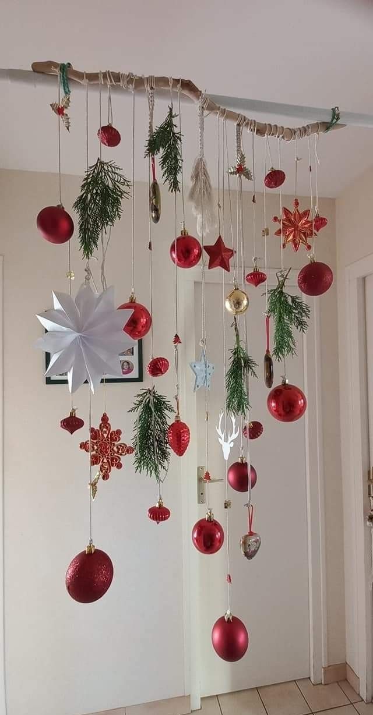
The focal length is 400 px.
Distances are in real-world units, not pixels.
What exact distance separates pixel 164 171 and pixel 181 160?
0.03m

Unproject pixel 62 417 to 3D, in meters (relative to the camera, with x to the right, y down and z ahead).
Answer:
(-0.52, 0.25, 1.69)

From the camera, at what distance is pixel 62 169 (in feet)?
5.34

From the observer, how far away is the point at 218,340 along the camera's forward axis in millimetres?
1831

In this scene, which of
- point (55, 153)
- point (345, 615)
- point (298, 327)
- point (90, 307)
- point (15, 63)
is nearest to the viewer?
point (90, 307)

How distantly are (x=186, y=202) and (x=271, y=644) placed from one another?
2057 millimetres

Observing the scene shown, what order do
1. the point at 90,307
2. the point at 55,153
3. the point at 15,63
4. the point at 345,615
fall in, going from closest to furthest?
the point at 90,307 → the point at 15,63 → the point at 55,153 → the point at 345,615

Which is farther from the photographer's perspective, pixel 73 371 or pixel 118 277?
pixel 118 277

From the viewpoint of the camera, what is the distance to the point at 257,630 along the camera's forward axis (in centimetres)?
186

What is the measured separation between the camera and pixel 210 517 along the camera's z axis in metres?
0.67

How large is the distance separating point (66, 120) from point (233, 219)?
1.27m

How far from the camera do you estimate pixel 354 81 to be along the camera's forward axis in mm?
1148

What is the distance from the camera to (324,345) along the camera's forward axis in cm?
196

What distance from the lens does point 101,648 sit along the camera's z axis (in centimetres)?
167

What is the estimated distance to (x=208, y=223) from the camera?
2.28 ft

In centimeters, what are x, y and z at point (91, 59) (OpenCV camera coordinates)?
(-25, -78, 105)

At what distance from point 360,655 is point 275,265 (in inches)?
71.0

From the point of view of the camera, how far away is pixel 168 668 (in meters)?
1.72

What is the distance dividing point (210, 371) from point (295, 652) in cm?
183

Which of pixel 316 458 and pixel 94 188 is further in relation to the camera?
pixel 316 458

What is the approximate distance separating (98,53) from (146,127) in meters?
0.34

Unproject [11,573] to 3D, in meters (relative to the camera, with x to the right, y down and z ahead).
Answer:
(-0.70, 0.87, 1.62)

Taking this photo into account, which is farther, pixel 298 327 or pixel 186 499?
pixel 186 499
